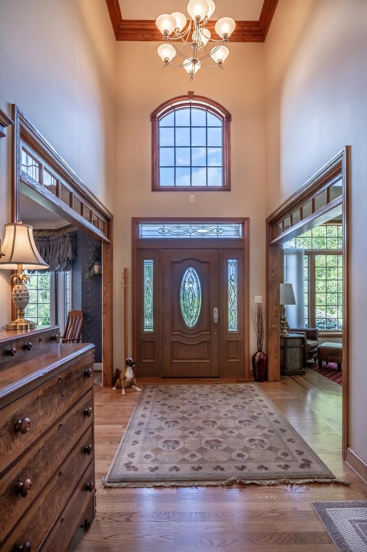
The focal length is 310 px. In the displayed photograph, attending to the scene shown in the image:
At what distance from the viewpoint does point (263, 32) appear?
15.9ft

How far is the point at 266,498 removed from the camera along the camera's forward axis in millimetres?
2100

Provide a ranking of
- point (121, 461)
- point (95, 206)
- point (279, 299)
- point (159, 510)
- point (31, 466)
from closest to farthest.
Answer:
point (31, 466)
point (159, 510)
point (121, 461)
point (95, 206)
point (279, 299)

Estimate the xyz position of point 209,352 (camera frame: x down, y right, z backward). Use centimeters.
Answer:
(122, 42, -491)

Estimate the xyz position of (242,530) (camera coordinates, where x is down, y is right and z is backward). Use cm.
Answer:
(151, 35, -182)

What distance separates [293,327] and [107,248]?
4.32 metres

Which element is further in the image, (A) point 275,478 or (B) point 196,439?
(B) point 196,439

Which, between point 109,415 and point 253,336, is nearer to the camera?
point 109,415

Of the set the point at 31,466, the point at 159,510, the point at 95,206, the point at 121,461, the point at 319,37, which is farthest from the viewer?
the point at 95,206

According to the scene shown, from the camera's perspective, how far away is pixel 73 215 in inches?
117

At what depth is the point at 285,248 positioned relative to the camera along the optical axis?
662 cm

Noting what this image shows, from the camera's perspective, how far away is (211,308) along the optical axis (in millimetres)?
4926

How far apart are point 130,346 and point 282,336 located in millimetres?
2511

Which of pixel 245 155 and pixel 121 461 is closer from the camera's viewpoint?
pixel 121 461

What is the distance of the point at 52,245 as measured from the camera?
19.4 feet

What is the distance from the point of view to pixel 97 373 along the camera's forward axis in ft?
17.6

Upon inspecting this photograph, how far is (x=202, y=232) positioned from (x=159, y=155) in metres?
1.48

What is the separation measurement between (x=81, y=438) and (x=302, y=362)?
4.38 m

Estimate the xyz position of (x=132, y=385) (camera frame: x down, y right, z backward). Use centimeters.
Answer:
(160, -74, -448)

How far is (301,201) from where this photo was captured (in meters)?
3.56

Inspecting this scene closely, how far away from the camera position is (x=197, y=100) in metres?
5.03

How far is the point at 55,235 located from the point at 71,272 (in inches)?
31.5

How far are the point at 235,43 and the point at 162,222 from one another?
313 centimetres
